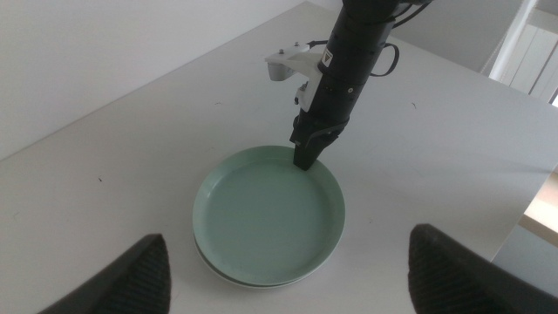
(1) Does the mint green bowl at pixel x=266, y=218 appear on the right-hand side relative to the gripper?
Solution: No.
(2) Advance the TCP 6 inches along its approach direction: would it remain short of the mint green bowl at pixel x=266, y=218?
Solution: Yes.
